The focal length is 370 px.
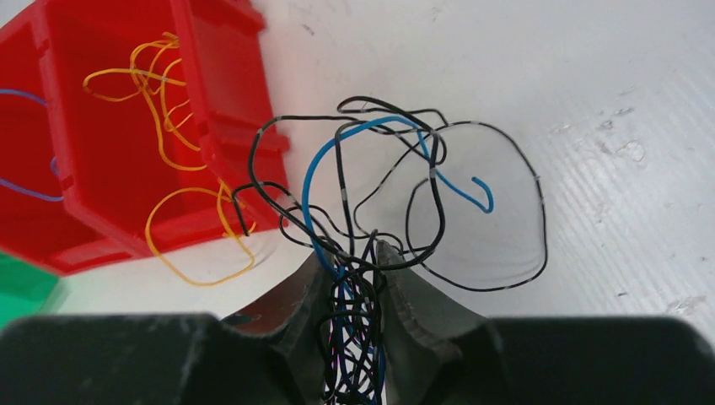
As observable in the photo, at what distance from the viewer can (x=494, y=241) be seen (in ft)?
0.664

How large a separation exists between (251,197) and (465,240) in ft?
0.409

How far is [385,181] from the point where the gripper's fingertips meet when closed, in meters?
0.086

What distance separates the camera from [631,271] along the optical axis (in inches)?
6.97

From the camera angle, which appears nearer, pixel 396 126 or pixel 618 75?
pixel 618 75

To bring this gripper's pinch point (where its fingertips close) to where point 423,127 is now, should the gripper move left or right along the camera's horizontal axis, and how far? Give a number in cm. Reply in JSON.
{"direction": "right", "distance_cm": 4.0}

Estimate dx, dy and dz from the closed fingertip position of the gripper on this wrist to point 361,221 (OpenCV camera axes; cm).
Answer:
(0.3, -0.8, 8.5)

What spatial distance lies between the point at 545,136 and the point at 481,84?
45 millimetres

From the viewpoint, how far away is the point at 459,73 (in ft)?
0.680

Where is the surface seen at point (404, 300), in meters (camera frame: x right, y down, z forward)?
(0.011, 0.022, 0.085)

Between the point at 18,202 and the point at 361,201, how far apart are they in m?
0.285

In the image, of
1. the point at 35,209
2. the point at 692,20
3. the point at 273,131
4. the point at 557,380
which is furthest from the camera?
the point at 35,209

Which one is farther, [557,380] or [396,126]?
[396,126]

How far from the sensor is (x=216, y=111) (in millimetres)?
187

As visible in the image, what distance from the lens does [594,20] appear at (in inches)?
7.09

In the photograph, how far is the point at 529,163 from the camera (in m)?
0.194

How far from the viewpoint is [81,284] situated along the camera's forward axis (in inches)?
14.13

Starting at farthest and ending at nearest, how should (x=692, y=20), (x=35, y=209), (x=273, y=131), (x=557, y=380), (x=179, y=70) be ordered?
(x=35, y=209) → (x=179, y=70) → (x=273, y=131) → (x=692, y=20) → (x=557, y=380)

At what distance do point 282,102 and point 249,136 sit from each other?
2.13 inches

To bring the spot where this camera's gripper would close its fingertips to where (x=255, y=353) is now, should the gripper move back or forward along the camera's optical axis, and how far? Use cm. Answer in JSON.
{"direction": "back", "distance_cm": 10.5}

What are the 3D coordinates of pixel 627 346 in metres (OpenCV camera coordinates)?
(0.023, 0.012, 0.031)

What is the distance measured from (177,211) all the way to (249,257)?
6.9 cm

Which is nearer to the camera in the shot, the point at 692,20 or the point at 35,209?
the point at 692,20

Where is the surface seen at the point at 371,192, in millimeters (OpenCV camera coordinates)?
(8, -8, 231)

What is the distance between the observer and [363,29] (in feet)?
0.754

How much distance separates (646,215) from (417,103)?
130 millimetres

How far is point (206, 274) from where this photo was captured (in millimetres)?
291
